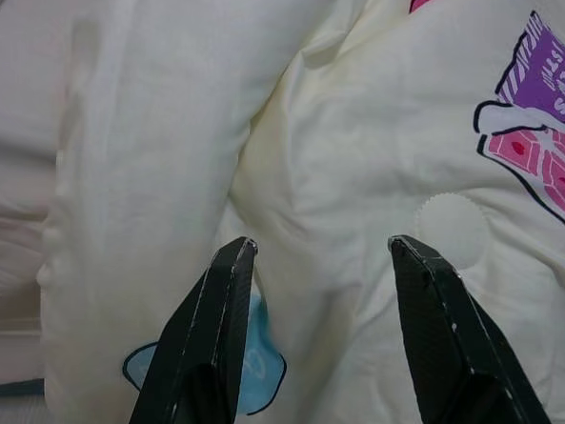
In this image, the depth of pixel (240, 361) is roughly 0.09 meters.
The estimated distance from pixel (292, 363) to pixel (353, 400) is 0.03 meters.
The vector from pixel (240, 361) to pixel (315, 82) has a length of 0.13 meters.
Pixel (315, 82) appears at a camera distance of 0.17 meters.
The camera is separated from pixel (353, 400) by 0.16 meters.
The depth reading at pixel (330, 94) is 0.17 meters.
